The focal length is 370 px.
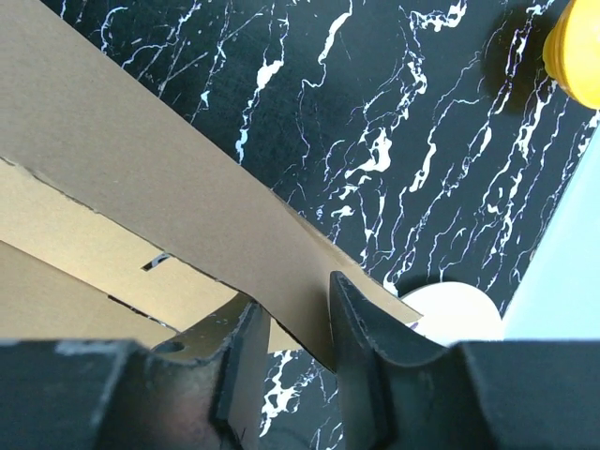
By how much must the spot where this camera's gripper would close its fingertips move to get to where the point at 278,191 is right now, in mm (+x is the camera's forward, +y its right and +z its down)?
(166, -19, -51)

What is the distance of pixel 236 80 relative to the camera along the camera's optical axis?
28.4cm

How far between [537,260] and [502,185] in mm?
122

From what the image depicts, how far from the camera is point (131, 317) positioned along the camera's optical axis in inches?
10.79

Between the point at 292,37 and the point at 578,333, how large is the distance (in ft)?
1.49

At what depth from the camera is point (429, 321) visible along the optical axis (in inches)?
15.62

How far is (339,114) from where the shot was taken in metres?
0.32

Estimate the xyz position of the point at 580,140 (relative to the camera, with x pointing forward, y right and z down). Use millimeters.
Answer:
(437, 334, -107)

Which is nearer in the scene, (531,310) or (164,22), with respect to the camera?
(164,22)

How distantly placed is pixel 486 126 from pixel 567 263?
0.23 m

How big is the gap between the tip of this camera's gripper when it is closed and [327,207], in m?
0.19

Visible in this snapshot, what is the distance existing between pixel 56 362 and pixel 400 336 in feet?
0.22

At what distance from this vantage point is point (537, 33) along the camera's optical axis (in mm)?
380

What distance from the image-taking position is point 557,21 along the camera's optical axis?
0.39 m

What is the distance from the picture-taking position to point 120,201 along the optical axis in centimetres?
10.0

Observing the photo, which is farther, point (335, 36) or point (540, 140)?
point (540, 140)

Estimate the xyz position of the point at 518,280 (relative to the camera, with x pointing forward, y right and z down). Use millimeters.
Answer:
(449, 266, 64)

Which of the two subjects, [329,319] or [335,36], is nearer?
[329,319]

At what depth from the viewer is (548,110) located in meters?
0.41

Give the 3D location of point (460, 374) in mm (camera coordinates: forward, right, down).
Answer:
(32, 14, 13)

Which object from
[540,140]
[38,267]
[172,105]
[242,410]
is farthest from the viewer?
[540,140]

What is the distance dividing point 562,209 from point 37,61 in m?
0.53

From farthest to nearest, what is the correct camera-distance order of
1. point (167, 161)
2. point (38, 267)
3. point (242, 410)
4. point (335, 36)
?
point (335, 36) > point (38, 267) > point (167, 161) > point (242, 410)

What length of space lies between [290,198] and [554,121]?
32.8 centimetres

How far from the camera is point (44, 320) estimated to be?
238 mm

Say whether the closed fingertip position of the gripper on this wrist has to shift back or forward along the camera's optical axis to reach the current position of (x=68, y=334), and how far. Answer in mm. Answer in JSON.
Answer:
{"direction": "forward", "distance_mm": 97}

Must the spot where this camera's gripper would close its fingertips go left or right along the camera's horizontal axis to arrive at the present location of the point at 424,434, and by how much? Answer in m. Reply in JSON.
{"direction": "right", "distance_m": 0.016}
